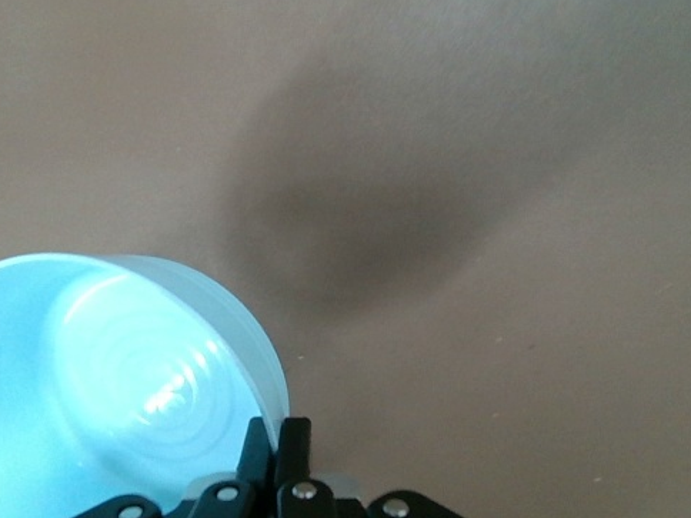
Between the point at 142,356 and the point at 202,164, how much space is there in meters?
0.12

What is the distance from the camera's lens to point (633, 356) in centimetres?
27.8

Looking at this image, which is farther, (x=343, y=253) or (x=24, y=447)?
(x=343, y=253)

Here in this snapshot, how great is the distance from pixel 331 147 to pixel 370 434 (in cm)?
15.5

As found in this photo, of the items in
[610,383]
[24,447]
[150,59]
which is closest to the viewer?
[24,447]

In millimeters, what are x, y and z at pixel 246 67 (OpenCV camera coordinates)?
(-47, -91, 258)

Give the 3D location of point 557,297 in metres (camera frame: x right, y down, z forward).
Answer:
(0.102, 0.019, 0.274)

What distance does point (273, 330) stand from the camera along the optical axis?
292mm

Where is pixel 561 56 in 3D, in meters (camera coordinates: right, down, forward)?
(0.095, -0.089, 0.245)

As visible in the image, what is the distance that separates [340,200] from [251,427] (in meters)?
0.14

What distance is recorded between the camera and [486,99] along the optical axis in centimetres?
25.2

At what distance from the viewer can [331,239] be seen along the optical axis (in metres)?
0.28

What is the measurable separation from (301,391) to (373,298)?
0.07 meters

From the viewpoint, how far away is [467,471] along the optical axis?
303 millimetres

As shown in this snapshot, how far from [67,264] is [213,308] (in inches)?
2.10

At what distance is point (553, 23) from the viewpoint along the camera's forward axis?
0.793 ft

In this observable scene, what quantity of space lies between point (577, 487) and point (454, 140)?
194mm

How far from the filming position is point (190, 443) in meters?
0.19

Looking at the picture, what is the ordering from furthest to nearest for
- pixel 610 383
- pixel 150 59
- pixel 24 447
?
pixel 610 383 → pixel 150 59 → pixel 24 447

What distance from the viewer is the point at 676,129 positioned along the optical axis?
0.25m

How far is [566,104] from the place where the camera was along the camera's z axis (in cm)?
25.0

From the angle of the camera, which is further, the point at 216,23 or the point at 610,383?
the point at 610,383

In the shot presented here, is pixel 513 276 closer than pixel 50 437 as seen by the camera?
No
